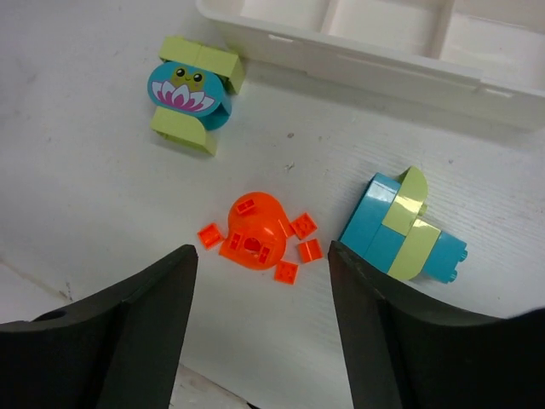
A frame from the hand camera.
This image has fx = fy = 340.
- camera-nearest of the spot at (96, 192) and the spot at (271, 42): The spot at (271, 42).
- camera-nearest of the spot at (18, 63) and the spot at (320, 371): The spot at (320, 371).
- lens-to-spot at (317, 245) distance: 26.5 cm.
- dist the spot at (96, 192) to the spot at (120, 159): 3.6 cm.
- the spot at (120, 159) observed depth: 29.3 cm.
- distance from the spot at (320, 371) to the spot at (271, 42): 24.9 cm.
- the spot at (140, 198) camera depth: 28.7 cm.
